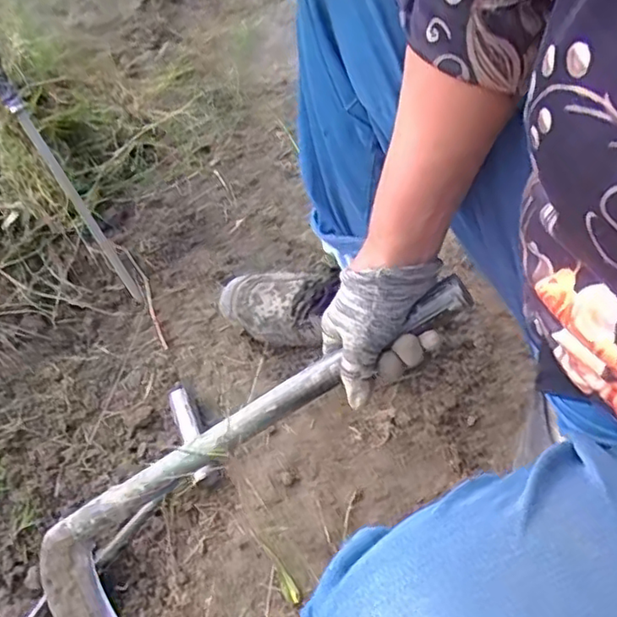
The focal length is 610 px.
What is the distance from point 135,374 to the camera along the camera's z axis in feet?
2.374

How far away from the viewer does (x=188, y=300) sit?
77.8cm

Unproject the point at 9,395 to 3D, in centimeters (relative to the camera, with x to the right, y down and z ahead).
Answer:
(-35.0, 10.3, 69.2)

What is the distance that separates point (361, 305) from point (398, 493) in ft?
0.892

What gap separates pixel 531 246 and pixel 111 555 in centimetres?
49.9

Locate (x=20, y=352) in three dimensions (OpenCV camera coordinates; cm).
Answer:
(-34.4, 5.4, 71.2)

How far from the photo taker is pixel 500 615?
16.5cm

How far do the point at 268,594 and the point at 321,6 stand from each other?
50.0cm

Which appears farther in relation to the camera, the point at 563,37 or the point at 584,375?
the point at 584,375

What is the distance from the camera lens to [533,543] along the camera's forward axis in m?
0.191

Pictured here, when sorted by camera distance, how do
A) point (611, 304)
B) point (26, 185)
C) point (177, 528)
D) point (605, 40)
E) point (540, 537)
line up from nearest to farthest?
point (540, 537)
point (605, 40)
point (611, 304)
point (177, 528)
point (26, 185)

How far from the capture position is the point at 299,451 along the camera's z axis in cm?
63.8

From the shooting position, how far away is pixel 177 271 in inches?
31.38

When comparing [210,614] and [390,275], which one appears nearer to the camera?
[390,275]

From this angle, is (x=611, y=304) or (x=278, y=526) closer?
(x=611, y=304)

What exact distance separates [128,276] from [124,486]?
0.320 meters

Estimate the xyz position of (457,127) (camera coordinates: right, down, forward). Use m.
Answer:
(0.093, -0.113, 0.401)

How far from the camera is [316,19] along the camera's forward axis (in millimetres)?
468

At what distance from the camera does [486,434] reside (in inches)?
25.88

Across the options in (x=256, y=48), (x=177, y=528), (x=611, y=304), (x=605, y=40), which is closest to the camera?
(x=605, y=40)

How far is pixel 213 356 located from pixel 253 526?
0.216 meters

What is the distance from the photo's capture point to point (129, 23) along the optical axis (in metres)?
1.129

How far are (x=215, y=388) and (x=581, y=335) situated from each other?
48.5cm
